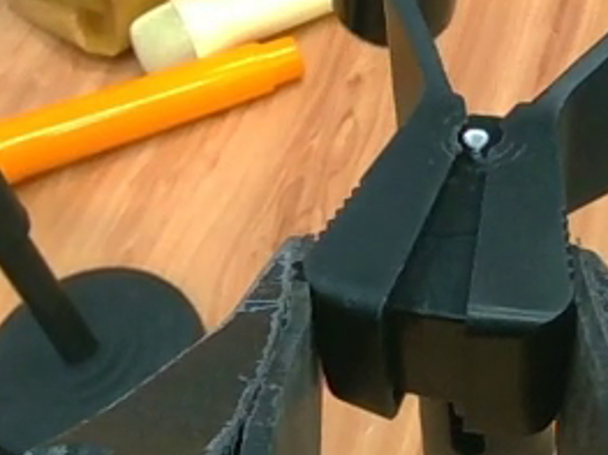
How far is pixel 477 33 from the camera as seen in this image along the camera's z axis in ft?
2.00

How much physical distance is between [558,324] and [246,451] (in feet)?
0.15

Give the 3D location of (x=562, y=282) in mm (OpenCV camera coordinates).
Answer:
(31, 7, 116)

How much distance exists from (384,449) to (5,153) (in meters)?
0.27

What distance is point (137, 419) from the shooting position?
8.8cm

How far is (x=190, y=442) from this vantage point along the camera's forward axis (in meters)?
0.08

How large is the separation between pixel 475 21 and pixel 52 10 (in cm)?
27.5

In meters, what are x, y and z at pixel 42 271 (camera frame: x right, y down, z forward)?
(-0.107, 0.017, 0.443)

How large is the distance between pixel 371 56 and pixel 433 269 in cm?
50.4

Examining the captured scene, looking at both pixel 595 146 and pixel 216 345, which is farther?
pixel 595 146

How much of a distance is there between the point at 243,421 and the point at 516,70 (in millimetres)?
526

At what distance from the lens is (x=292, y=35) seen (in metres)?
0.64

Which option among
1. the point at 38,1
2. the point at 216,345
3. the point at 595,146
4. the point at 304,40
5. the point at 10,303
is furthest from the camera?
the point at 38,1

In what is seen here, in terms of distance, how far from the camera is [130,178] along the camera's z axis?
58.7 cm

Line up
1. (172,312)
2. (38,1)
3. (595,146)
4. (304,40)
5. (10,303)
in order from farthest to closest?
(38,1)
(304,40)
(10,303)
(172,312)
(595,146)

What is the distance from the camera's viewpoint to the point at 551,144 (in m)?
0.13

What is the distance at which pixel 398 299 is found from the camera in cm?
11.9

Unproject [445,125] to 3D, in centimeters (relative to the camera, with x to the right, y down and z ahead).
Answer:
(1.9, -1.4, 13.4)

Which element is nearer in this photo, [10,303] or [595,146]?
[595,146]

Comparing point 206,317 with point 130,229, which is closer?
point 206,317

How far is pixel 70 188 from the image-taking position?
593 mm

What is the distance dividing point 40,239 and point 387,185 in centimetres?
46.8

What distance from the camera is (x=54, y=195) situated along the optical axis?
592mm
